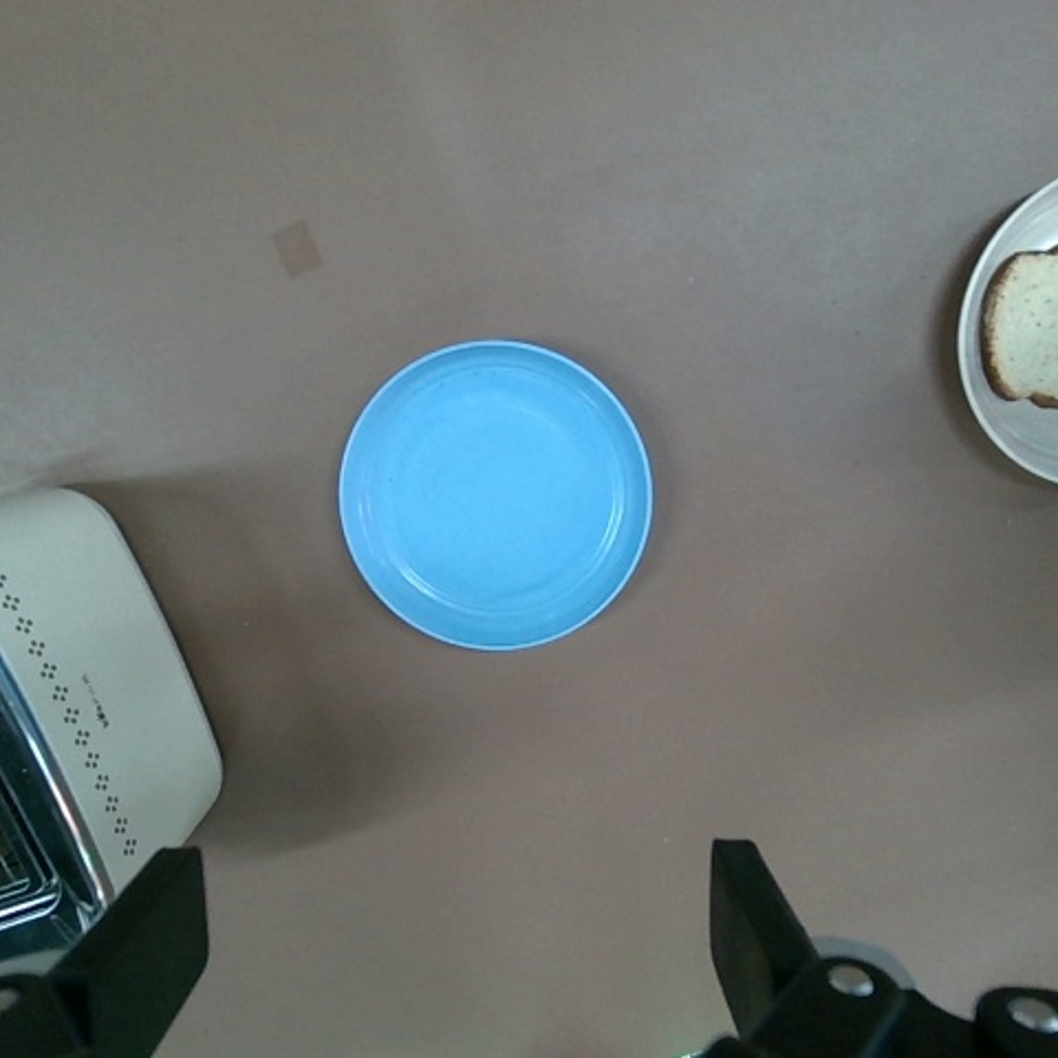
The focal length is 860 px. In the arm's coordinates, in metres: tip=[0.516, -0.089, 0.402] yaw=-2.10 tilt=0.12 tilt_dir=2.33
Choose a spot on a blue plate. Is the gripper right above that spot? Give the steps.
Blue plate: pixel (494, 474)
Where the gripper would land: (523, 506)
Gap right in the picture ≈ -0.018 m
Gap up in the picture ≈ 0.022 m
Picture right, in the arm's axes = (cos(yaw), sin(yaw)) = (cos(-2.10), sin(-2.10)) = (-0.505, -0.863)
Picture up, in the arm's axes = (-sin(yaw), cos(yaw)) = (0.863, -0.505)
Move = gap right × picture right + gap up × picture up = -0.018 × (-0.505, -0.863) + 0.022 × (0.863, -0.505) = (0.028, 0.004) m
Target = tip + move = (0.516, -0.089) + (0.028, 0.004) = (0.544, -0.085) m
Length of the move = √(0.028² + 0.004²) = 0.028 m
Lined up (within 0.02 m)? 0.028 ≥ 0.02, so no
